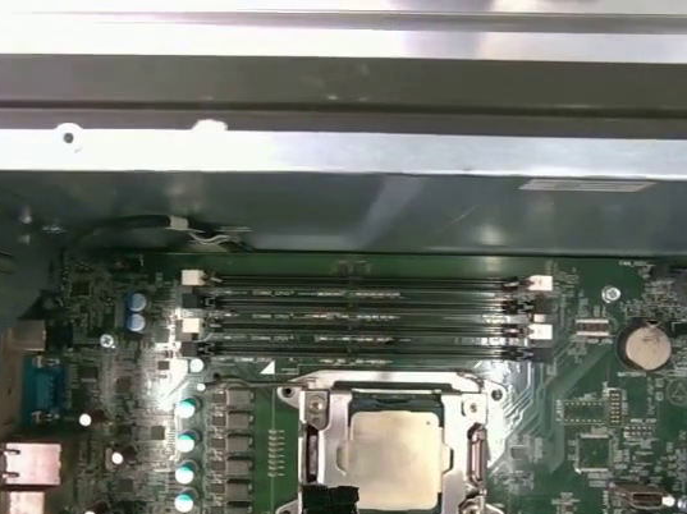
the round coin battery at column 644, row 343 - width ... 2 cm
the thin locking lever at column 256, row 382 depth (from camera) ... 23 cm
